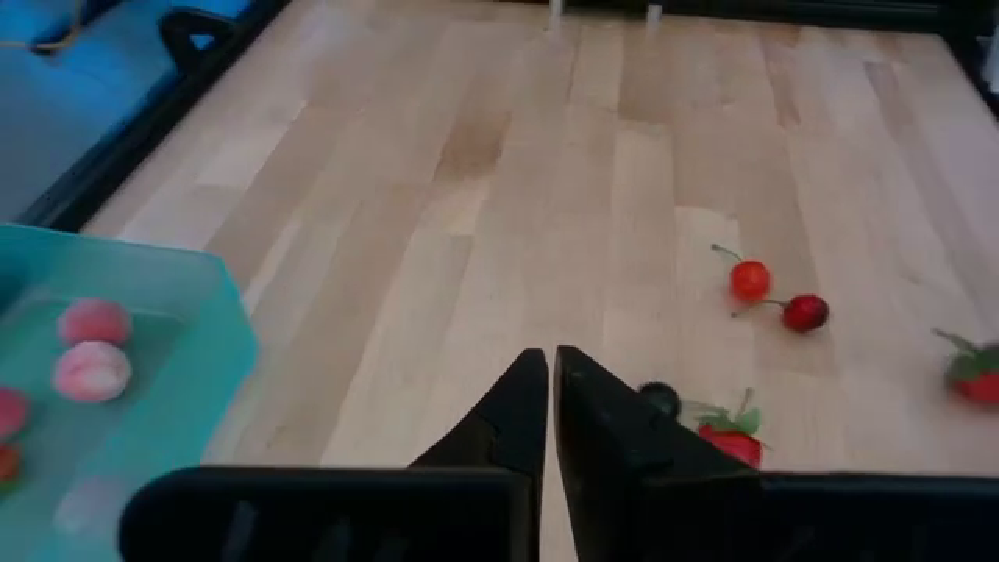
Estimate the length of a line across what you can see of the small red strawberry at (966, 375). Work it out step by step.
True span: about 3.3 cm
Edge pixels: (966, 339), (966, 397)
Span in the image = 397 - 339 = 58 px
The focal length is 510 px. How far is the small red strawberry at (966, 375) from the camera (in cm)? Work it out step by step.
Depth = focal length * true span / span in the image = 510 * 3.3 / 58 = 29.0 cm
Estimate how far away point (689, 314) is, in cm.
32.6
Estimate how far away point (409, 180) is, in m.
0.403
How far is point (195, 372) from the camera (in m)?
0.250
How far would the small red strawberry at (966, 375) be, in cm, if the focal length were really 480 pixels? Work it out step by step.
Depth = focal length * true span / span in the image = 480 * 3.3 / 58 = 27.3 cm
